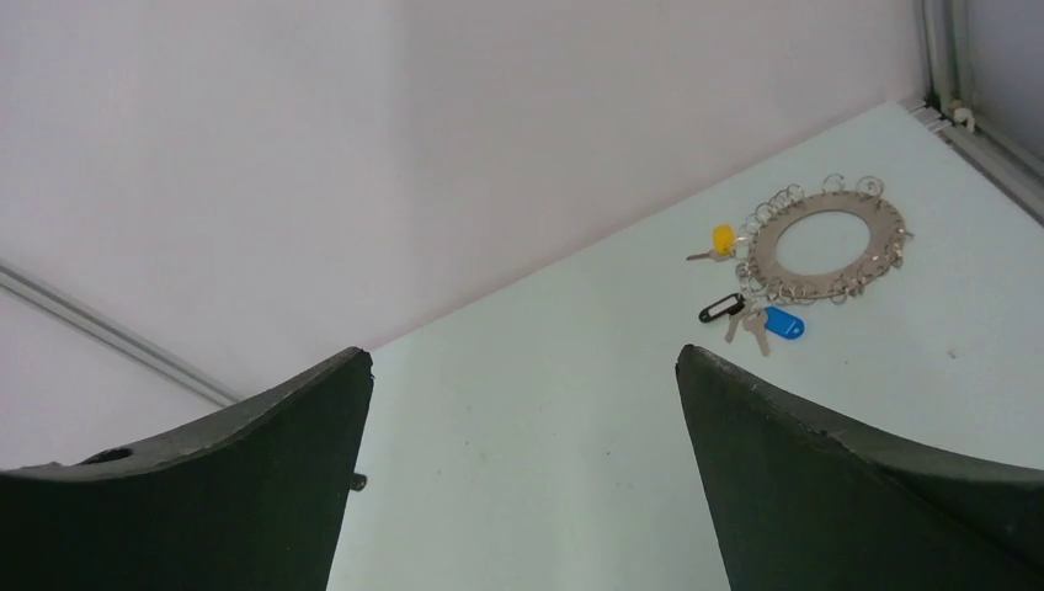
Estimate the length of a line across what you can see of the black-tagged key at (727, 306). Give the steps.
Real size: about 4.8 cm
Opposite edges: (700, 320), (744, 298)
Size in the image = sqrt((744 - 700)^2 + (320 - 298)^2) = 49 px
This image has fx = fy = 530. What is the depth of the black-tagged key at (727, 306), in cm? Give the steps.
Depth = focal length * real size / size in the image = 530 * 4.8 / 49 = 51.9 cm
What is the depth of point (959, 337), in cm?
39.9
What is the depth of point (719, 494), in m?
0.119
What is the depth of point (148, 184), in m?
0.684
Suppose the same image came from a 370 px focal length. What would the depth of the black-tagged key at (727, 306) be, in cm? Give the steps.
Depth = focal length * real size / size in the image = 370 * 4.8 / 49 = 36.2 cm
